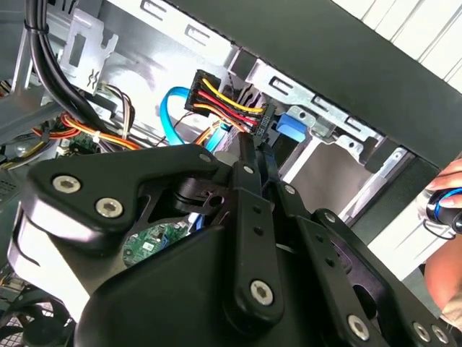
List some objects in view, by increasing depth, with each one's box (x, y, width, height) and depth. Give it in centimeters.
- blue flat cable: [160, 87, 29, 58]; 16.2 cm
- black cable bundle: [25, 0, 85, 133]; 17.7 cm
- orange wire: [61, 114, 80, 36]; 23.3 cm
- blue flat cable: [206, 127, 21, 26]; 24.5 cm
- orange wire: [195, 128, 17, 17]; 25.9 cm
- orange wire: [32, 129, 49, 11]; 28.4 cm
- green circuit board: [69, 133, 29, 21]; 32.0 cm
- black cooling fan: [0, 287, 75, 60]; 33.1 cm
- green circuit board: [123, 222, 65, 45]; 38.8 cm

